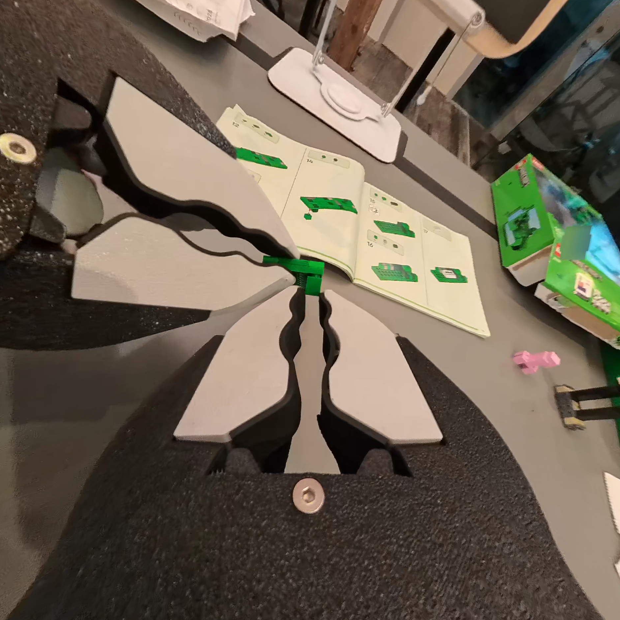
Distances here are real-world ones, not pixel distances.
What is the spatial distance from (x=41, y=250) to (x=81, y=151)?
0.038m

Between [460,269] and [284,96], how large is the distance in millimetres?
355

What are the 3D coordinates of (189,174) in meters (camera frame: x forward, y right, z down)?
(0.092, -0.041, -0.046)

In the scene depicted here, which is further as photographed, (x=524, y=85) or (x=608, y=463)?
(x=524, y=85)

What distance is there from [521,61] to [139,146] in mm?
4363

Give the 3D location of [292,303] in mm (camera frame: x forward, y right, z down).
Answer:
(114, -7, -3)

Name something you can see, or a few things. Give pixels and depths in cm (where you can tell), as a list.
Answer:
- small brick (314, 283): 13.8 cm
- plate (296, 264): 13.7 cm
- open instruction booklet (389, 241): 33.7 cm
- black-pillared build (597, 393): 31.5 cm
- opened green set box (560, 228)

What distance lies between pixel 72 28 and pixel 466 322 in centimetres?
38.0

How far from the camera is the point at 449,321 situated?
0.320m

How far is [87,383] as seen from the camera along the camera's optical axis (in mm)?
161

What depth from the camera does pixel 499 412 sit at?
0.294 m

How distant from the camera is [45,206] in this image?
0.080 metres

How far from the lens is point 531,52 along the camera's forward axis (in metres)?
2.717

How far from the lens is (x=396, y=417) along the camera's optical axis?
2.64 inches

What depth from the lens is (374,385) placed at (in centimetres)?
7.6

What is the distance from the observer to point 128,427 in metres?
0.065

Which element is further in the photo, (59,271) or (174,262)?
(174,262)
